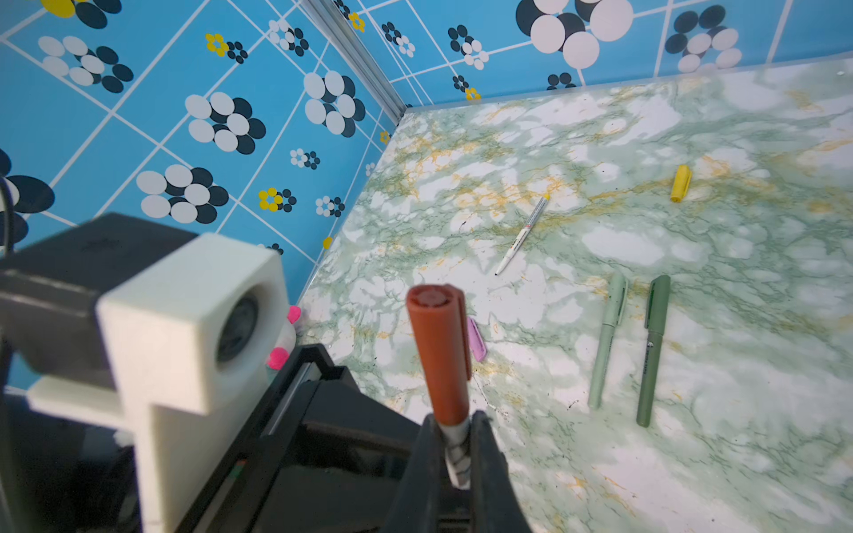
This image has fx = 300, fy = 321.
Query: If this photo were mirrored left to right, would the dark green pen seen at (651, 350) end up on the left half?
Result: yes
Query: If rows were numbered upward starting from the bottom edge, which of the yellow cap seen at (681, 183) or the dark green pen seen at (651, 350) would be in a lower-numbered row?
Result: the dark green pen
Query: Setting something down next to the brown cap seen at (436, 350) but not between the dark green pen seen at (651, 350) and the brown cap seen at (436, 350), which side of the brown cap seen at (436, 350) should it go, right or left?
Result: left
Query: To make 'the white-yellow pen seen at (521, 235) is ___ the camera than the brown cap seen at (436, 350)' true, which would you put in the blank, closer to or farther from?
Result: farther from
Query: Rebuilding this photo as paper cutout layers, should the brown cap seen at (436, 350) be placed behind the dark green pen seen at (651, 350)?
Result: no
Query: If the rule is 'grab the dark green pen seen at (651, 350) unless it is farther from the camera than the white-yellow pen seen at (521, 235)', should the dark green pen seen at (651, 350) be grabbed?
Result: yes
